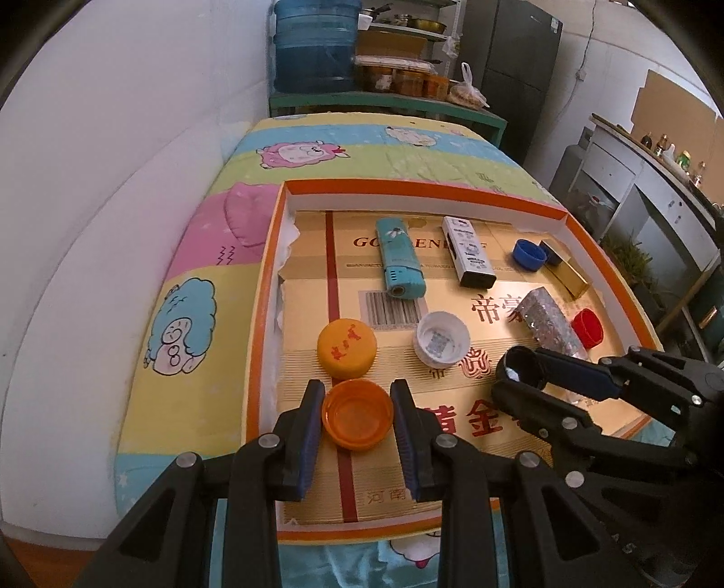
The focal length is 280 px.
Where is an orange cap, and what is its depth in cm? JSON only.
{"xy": [358, 411], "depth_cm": 12.1}
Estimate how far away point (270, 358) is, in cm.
13.4
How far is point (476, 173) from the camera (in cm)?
33.0
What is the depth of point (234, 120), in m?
0.340
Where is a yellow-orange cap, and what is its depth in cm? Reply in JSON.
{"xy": [345, 343], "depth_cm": 13.3}
